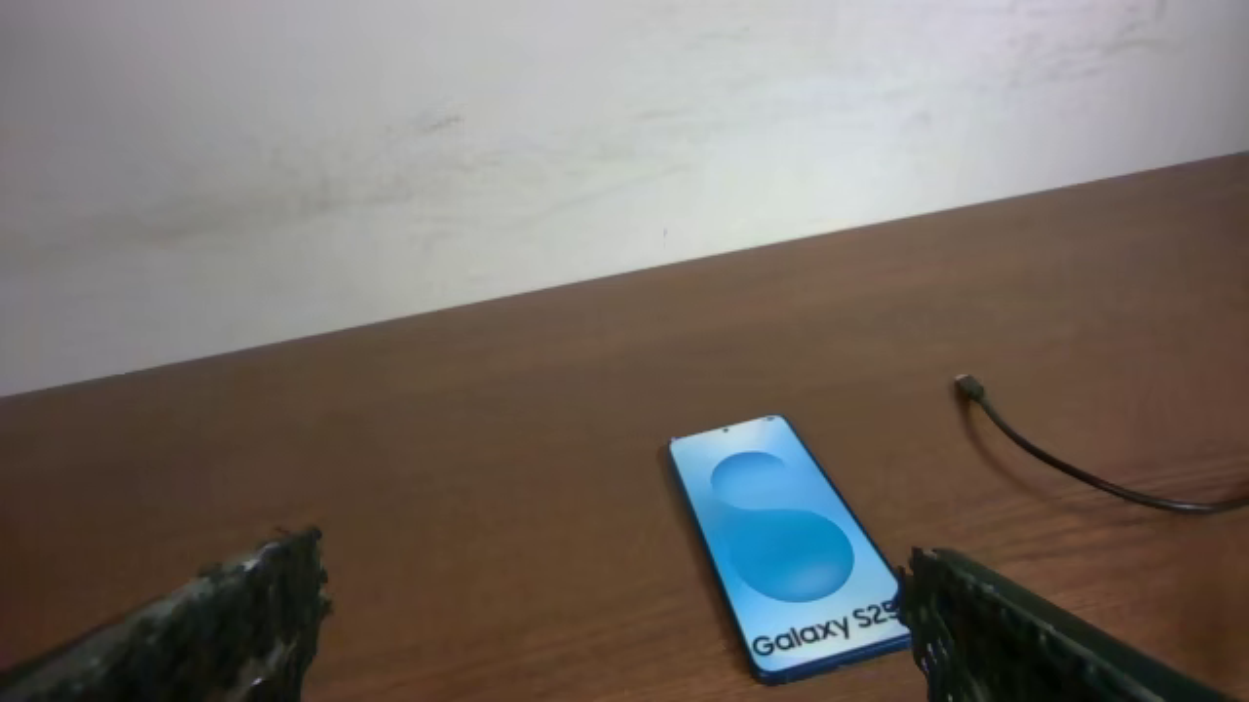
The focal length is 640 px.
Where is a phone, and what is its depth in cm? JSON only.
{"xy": [808, 582], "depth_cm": 28.4}
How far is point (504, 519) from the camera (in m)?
0.36
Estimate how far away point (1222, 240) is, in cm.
51.7
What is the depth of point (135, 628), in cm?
6.3
